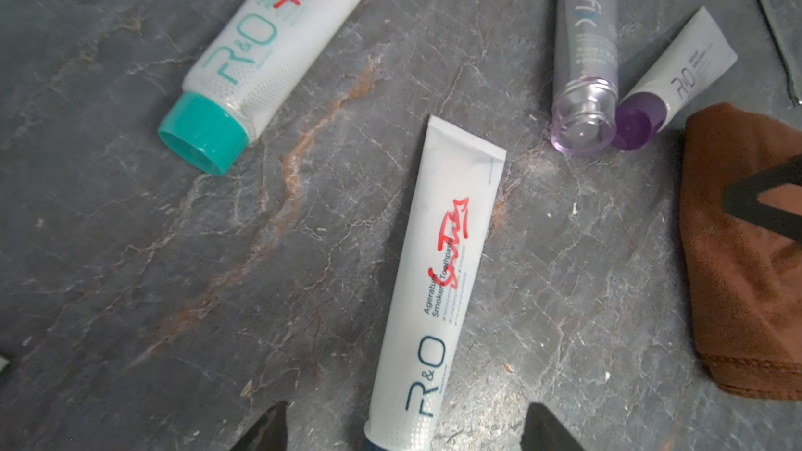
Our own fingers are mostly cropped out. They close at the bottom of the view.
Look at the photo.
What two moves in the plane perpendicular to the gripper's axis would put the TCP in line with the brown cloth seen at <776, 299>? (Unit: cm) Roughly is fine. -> right by 23 cm; down by 3 cm
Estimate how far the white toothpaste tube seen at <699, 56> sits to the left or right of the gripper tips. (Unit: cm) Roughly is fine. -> right by 23 cm
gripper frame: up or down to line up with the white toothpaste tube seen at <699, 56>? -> up
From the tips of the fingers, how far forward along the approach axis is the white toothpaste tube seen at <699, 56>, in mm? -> 217 mm
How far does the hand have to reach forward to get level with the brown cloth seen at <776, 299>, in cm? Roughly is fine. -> 10 cm
